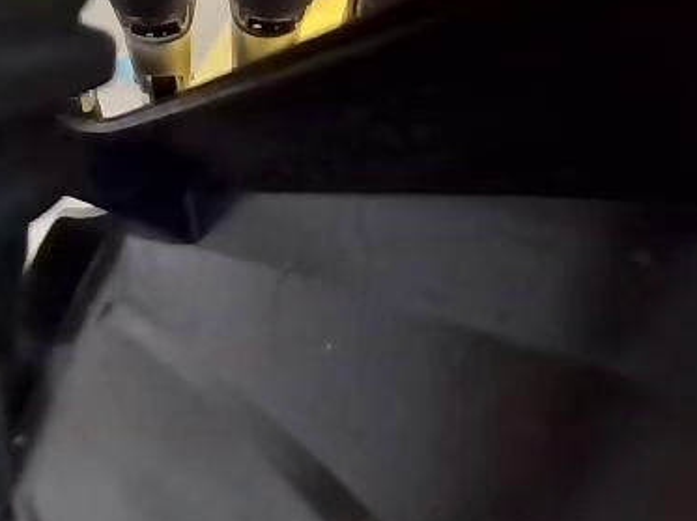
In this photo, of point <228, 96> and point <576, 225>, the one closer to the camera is point <228, 96>.
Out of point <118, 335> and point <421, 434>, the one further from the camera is point <118, 335>.
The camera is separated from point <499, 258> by 4.7 inches.
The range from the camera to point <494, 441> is 4.5 inches.
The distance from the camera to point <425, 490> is 4.7 inches.
